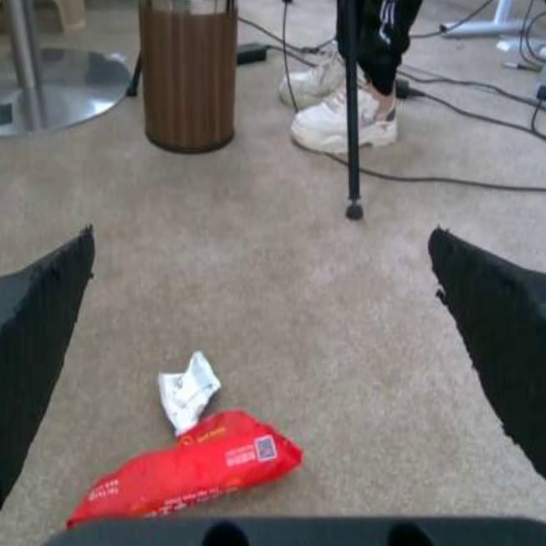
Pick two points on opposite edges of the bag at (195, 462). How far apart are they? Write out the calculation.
Actual size ≈ 21.8 cm
Edges: (82, 498), (284, 434)
Size in pixels = √((284 - 82)² + (498 - 434)²) = 212 px
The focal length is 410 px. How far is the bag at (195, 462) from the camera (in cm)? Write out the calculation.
Depth = focal length × actual size / size in pixels = 410 × 21.8 / 212 = 42.2 cm
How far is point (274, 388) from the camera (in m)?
0.546
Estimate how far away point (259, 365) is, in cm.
57.0
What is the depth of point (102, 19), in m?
1.755
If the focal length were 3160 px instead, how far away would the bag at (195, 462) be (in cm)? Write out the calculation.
Depth = focal length × actual size / size in pixels = 3160 × 21.8 / 212 = 324.9 cm
